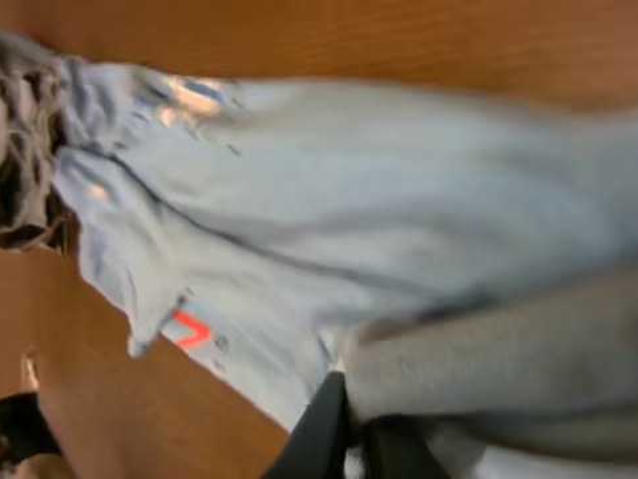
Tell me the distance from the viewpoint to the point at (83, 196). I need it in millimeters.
455 mm
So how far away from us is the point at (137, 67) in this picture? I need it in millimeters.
380 mm
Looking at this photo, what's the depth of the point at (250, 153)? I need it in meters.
0.266 m
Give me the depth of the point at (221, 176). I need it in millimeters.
296 mm
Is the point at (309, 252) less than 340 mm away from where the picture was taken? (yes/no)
Yes
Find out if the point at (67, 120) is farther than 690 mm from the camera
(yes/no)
No
